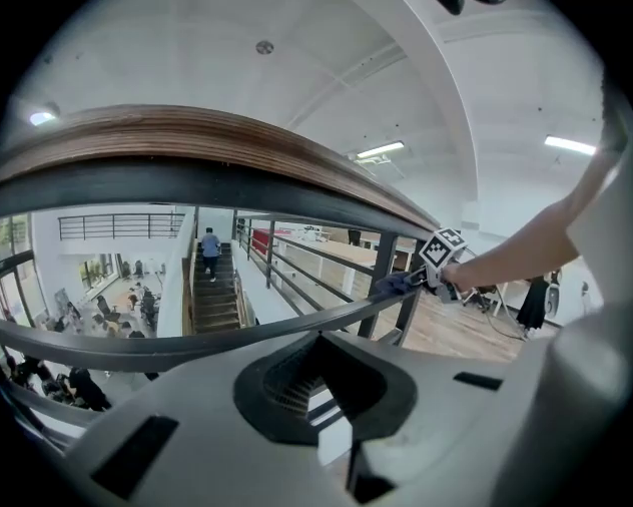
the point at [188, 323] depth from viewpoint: 9.6 ft
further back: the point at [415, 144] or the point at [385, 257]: the point at [415, 144]
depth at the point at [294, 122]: 10.0 ft
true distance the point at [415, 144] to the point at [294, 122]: 9.7 ft
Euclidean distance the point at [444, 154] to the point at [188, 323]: 24.7 ft
